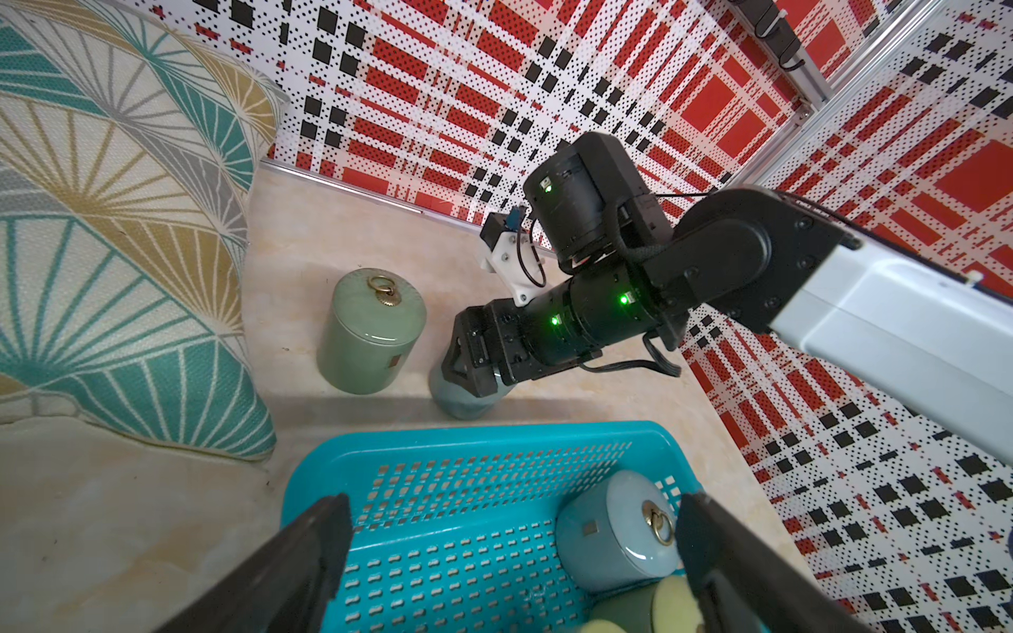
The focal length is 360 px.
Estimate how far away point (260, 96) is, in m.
0.374
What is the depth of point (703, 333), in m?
0.806
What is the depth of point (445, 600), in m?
0.278
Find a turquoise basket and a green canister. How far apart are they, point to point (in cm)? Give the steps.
Turquoise basket: at (459, 497), depth ≈ 29.0 cm
Green canister: at (378, 308), depth ≈ 30.2 cm
Gap in the image plane ≈ 16.1 cm
Depth gap = 30.2 - 29.0 = 1.2 cm
Straight-line distance = √(gap in the image plane² + depth gap²) = √(16.1² + 1.2²) = 16.1 cm
